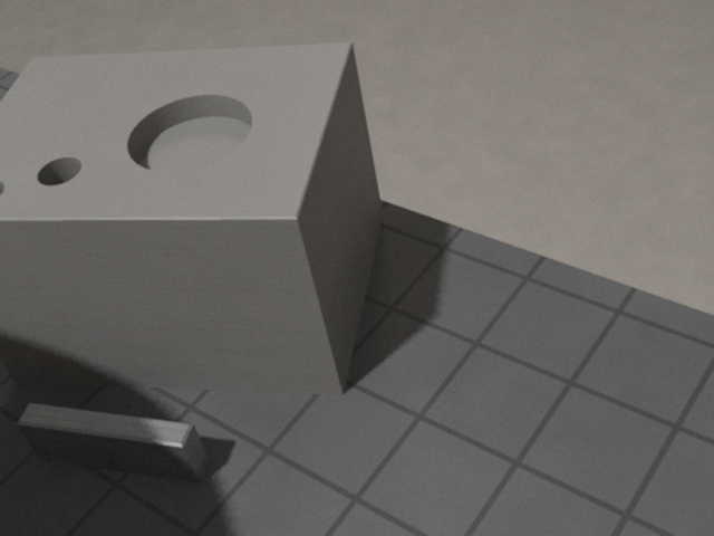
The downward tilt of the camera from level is 43 deg.
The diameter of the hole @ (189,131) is 0.04 m.
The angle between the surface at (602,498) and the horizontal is 0 deg.
